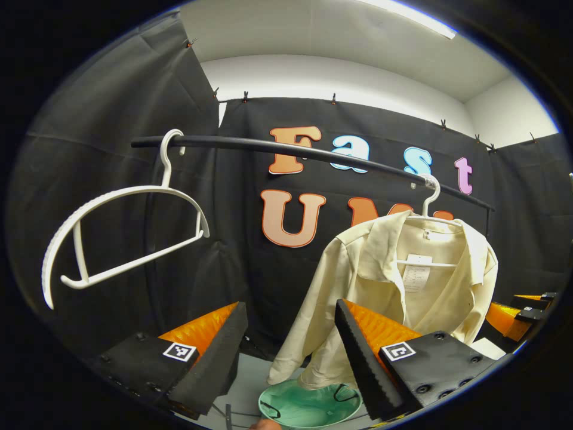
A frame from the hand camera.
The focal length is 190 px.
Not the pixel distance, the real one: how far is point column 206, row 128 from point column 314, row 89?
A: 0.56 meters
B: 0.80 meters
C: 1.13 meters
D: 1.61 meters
B: 0.80 meters

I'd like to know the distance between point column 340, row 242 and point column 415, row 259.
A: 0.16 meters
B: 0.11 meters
A: 0.16 meters

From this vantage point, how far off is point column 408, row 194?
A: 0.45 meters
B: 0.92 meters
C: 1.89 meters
B: 0.92 meters

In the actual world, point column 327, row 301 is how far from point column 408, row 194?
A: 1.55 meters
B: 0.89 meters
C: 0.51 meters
B: 0.89 meters

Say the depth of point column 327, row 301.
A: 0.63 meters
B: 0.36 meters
B: 0.36 meters

